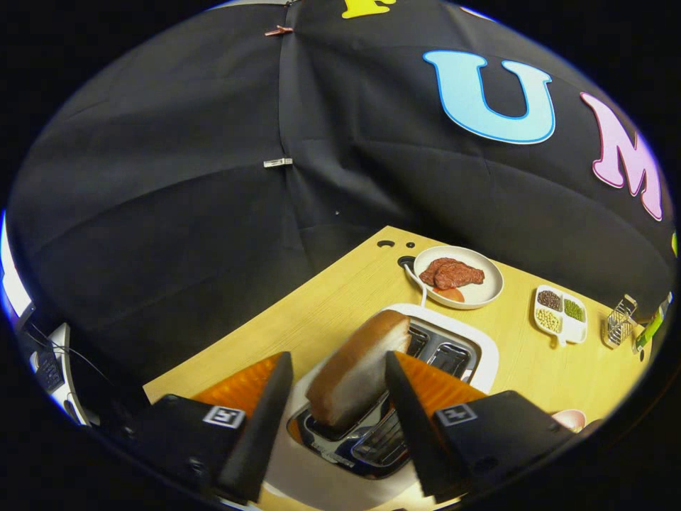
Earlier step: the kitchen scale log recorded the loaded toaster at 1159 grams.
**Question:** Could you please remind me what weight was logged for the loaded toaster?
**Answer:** 1159 grams

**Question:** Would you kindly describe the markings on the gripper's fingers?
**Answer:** Each finger carries a small square black-and-white marker.

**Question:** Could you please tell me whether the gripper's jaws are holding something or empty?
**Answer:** Holding something

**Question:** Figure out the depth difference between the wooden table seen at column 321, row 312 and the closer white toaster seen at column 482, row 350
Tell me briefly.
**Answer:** 252 millimetres behind.

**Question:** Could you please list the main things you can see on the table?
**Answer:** There is a toaster, a slice of bread, a white dish with reddish-brown meat-like pieces, a divided white tray with small beans or grains, and a small metal wire rack.

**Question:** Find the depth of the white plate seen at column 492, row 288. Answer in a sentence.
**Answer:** The camera is 402 millimetres from the white plate seen at column 492, row 288.

